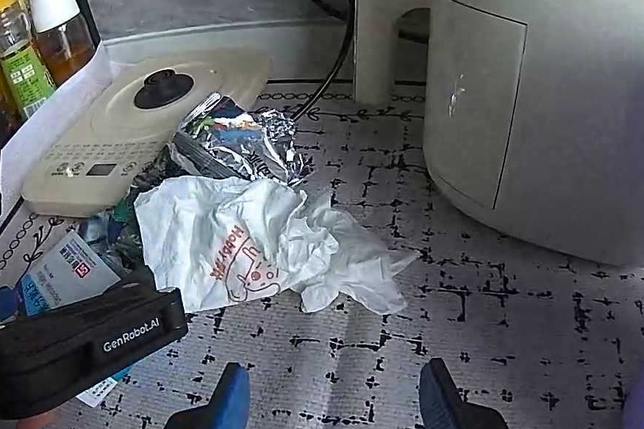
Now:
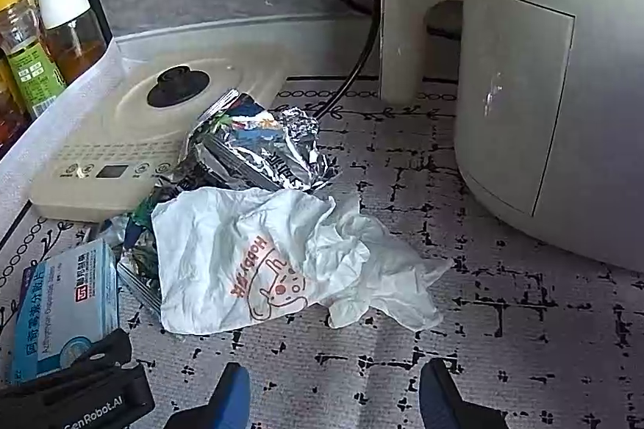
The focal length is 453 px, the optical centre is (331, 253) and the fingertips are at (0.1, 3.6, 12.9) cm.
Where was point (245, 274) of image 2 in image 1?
[224, 260]
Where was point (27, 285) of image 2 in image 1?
[20, 276]
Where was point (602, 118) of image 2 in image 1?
[557, 118]
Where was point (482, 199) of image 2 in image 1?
[447, 194]
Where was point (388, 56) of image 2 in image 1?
[361, 61]
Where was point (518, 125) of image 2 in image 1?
[480, 125]
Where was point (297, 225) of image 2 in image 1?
[271, 216]
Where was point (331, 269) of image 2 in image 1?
[302, 261]
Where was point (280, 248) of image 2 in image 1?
[255, 238]
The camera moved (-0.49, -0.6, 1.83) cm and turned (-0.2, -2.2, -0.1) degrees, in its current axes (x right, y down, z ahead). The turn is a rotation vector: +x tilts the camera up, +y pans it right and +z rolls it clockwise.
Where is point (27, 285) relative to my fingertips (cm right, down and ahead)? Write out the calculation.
Same point in image 1: (20, 276)
Lens distortion: too large to triangulate
Depth ~ 23.6 cm
Right of the camera ~ -19.0 cm
Down from the camera ~ 2.0 cm
Offset = (right, down, depth) - fingertips = (-19.0, 2.0, 23.6) - (0.1, 3.6, 12.9) = (-19.1, -1.6, 10.7) cm
Is that point where the fingertips would close? no
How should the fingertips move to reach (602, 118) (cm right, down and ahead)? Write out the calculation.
Same point in image 1: (557, 118)
Lens distortion: too large to triangulate
Depth ~ 16.0 cm
Right of the camera ~ 11.4 cm
Down from the camera ~ -5.7 cm
Offset = (right, down, depth) - fingertips = (11.4, -5.7, 16.0) - (0.1, 3.6, 12.9) = (11.3, -9.3, 3.1) cm
Is that point where the fingertips would close? no
